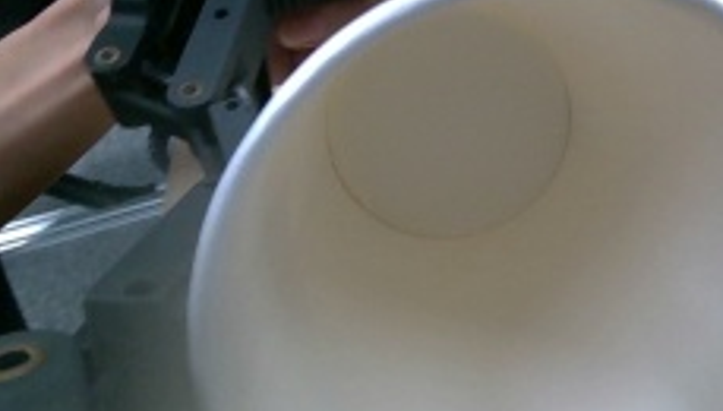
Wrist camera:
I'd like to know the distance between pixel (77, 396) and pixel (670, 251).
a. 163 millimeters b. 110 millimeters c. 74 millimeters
c.
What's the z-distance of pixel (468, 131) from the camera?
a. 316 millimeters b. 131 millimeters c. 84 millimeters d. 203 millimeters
b.
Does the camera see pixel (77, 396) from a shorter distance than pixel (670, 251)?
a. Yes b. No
a.
